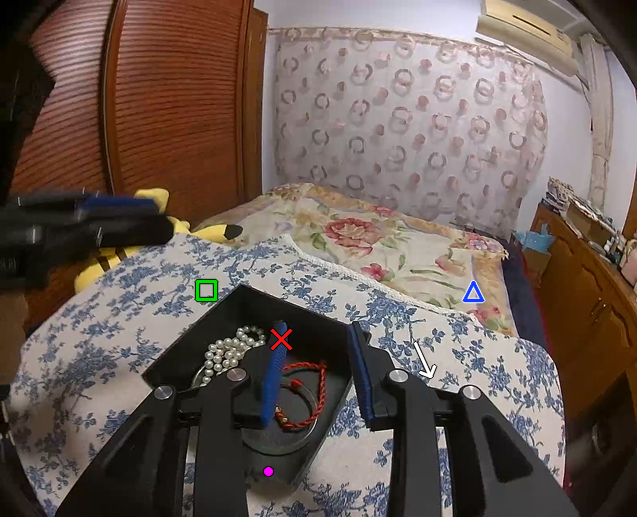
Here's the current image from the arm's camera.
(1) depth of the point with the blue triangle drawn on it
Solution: 29.8 in
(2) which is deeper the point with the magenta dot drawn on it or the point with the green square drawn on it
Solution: the point with the green square drawn on it
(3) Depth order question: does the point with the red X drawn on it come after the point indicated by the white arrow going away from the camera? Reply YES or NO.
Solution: NO
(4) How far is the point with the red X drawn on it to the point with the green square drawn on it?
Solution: 9.0 in
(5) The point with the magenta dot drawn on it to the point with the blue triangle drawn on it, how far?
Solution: 34.3 in
